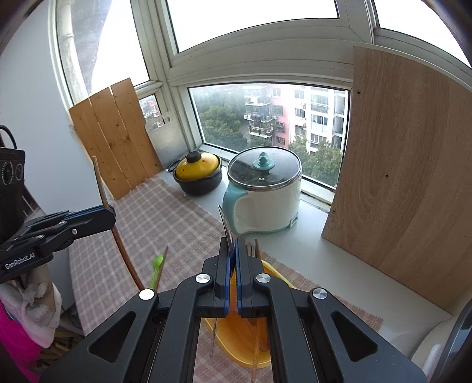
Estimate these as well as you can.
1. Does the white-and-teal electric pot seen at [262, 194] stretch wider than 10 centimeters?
Yes
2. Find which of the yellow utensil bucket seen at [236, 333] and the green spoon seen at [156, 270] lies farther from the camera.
green spoon
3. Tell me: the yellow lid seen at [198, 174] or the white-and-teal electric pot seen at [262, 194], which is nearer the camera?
white-and-teal electric pot
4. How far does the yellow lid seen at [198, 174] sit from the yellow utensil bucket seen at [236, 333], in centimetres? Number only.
43.7
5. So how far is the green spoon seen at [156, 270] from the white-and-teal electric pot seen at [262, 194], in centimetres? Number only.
31.6
